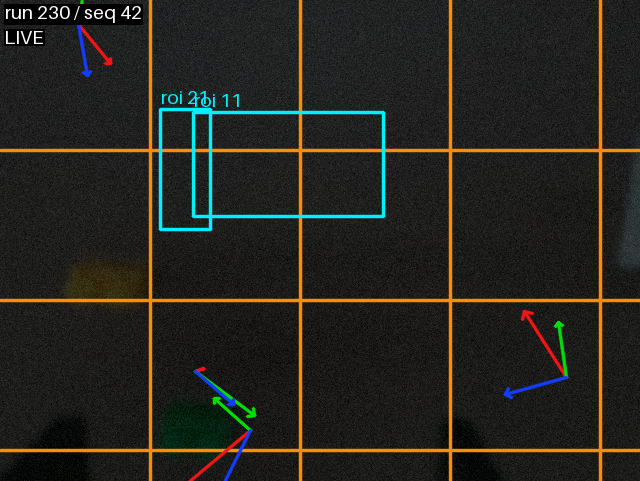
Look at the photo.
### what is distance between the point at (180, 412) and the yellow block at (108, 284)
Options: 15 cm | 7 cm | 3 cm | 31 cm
15 cm

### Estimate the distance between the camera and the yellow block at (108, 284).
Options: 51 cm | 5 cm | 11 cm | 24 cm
51 cm

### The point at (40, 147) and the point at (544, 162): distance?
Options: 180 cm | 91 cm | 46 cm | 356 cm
46 cm

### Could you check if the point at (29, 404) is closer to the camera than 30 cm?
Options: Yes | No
No

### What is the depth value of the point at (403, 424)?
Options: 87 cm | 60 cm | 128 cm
60 cm

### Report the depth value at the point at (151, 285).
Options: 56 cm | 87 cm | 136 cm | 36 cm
56 cm

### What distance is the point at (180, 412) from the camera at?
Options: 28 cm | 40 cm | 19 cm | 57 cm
57 cm

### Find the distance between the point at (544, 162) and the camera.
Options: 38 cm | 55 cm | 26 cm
55 cm

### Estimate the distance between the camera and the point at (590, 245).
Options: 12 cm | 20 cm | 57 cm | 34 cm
57 cm

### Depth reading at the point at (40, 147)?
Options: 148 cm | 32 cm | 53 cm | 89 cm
53 cm

